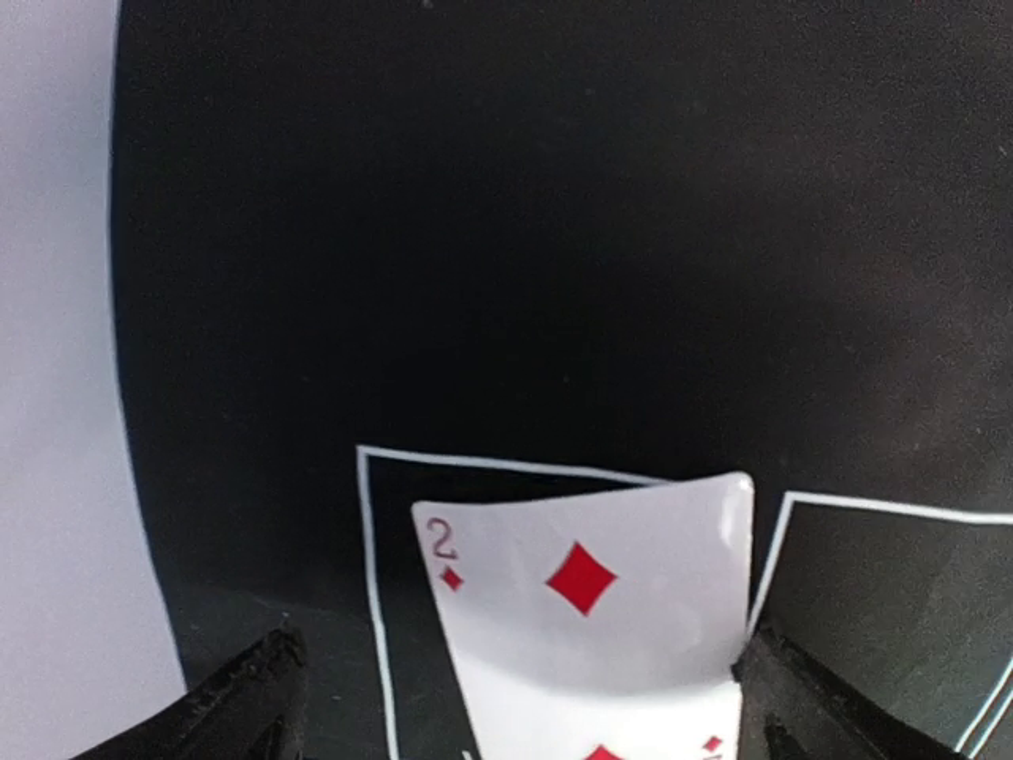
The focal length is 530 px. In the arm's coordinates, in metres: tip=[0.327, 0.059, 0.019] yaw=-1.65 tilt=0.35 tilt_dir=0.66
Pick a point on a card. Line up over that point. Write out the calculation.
Card: at (592, 610)
Going straight down, the gripper lands at: (532, 653)
Offset right in the picture ~ 0.011 m
Offset up in the picture ~ 0.011 m
Picture right, in the arm's axes = (cos(yaw), sin(yaw)) = (cos(-1.65), sin(-1.65)) = (-0.079, -0.997)
Picture up, in the arm's axes = (-sin(yaw), cos(yaw)) = (0.997, -0.079)
Move = offset right * picture right + offset up * picture up = 0.011 * (-0.079, -0.997) + 0.011 * (0.997, -0.079) = (0.010, -0.012) m
New position = tip + move = (0.327, 0.059) + (0.010, -0.012) = (0.337, 0.047) m
Distance to move = sqrt(0.010**2 + (-0.012)**2) = 0.016 m
Lined up before moving (within 0.02 m)? 0.016 < 0.02, so yes
